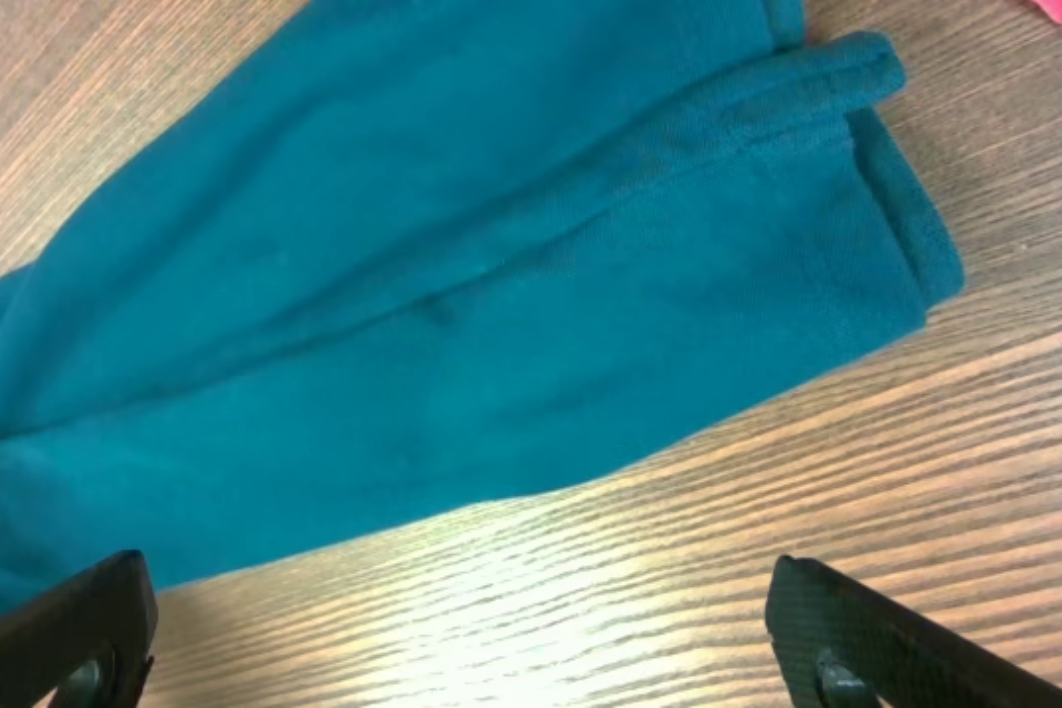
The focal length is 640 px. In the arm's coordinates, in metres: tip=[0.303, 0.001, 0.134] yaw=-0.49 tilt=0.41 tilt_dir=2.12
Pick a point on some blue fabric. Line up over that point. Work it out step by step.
Blue fabric: pixel (523, 222)
Where the gripper would land: (619, 368)
Gap right in the picture ≈ -0.036 m
Gap up in the picture ≈ 0.050 m
Picture right, in the arm's axes = (cos(yaw), sin(yaw)) = (cos(-0.49), sin(-0.49)) = (0.882, -0.471)
Picture up, in the arm's axes = (-sin(yaw), cos(yaw)) = (0.471, 0.882)
Move = gap right × picture right + gap up × picture up = -0.036 × (0.882, -0.471) + 0.050 × (0.471, 0.882) = (-0.008, 0.061) m
Goal = tip + move = (0.303, 0.001) + (-0.008, 0.061) = (0.295, 0.062) m
Distance to move = √((-0.008)² + 0.061²) = 0.062 m
Lined up already (within 0.02 m)? 0.062 ≥ 0.02, so no
